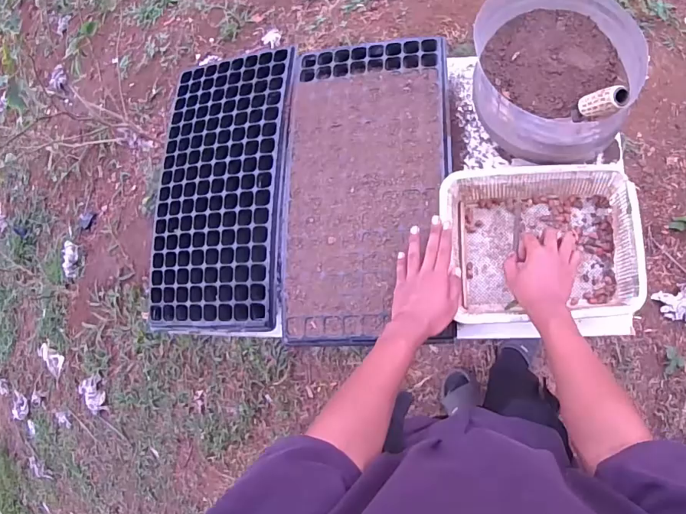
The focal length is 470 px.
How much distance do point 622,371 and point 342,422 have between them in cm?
115.4

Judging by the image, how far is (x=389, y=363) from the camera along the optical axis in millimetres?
509

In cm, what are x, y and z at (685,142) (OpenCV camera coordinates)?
(115.0, -42.4, 126.6)

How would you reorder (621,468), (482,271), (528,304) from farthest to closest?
(482,271) → (528,304) → (621,468)

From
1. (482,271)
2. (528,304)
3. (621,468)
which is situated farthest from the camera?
(482,271)

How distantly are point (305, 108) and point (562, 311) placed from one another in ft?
1.803

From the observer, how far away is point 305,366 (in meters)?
1.552

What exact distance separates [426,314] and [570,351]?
0.182 metres

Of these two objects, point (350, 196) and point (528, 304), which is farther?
point (350, 196)

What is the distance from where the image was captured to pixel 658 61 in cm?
131.3

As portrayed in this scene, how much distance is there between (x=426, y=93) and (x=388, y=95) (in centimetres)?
6.4

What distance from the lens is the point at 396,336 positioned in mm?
549

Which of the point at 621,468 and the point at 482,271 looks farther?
the point at 482,271

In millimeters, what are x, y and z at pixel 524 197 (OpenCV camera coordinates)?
(281, -96, 691)

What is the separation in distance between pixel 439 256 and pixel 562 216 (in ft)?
0.723

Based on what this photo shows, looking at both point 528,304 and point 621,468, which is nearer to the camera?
point 621,468

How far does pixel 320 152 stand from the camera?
30.43 inches

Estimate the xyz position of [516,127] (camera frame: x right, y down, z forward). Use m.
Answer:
(0.233, -0.184, 0.603)

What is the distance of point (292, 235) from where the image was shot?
76.7 cm

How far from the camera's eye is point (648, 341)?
1185 millimetres

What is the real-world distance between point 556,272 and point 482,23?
1.185 ft

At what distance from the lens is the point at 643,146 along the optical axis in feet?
4.300

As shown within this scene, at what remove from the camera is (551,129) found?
22.99 inches
